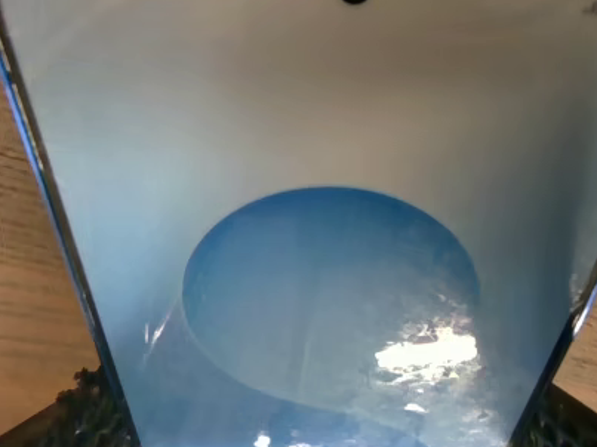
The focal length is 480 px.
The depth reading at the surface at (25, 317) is 4.4 inches.
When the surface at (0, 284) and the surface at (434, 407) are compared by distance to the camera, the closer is the surface at (434, 407).
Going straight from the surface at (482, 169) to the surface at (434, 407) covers 1.8 inches.
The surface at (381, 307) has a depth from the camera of 2.8 inches.
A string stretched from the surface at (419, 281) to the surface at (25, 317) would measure 3.6 inches.
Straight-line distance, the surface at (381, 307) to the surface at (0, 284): 3.2 inches.
